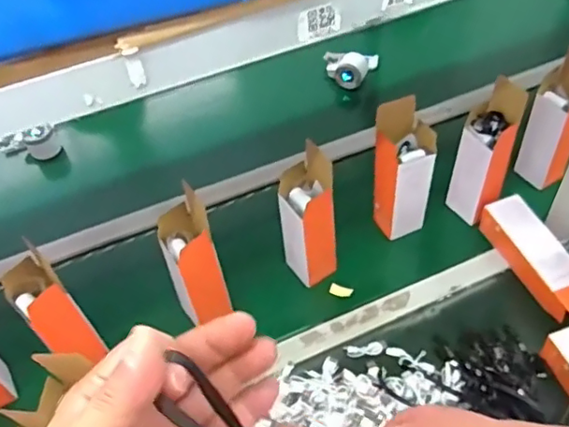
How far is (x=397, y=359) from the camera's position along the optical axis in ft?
2.69

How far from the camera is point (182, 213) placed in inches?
30.98

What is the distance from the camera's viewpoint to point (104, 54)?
42.8cm

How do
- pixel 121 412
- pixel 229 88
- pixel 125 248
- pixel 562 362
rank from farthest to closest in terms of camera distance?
pixel 229 88 > pixel 125 248 > pixel 562 362 > pixel 121 412

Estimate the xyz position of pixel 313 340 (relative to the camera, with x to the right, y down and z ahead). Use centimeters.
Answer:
(4.2, 18.7, 85.2)

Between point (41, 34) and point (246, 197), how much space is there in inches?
25.56

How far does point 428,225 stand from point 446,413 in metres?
0.43

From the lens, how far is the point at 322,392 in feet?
2.52

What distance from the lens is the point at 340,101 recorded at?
4.084 feet

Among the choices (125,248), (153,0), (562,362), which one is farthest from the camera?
(125,248)

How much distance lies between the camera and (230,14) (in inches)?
17.22

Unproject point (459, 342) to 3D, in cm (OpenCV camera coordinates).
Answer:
(25.1, 18.5, 81.9)

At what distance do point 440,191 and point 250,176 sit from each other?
341 mm

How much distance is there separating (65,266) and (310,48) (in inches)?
25.77

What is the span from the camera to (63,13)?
1.296 ft

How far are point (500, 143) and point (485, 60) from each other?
60.7 cm

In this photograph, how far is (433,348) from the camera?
0.82m

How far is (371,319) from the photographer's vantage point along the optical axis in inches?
33.95

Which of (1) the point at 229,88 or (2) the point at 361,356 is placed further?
(1) the point at 229,88

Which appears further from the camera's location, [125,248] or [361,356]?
[125,248]

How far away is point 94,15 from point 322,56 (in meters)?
0.87

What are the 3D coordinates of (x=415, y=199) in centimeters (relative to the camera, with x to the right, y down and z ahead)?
(20.8, -2.1, 90.5)

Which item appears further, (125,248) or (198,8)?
(125,248)
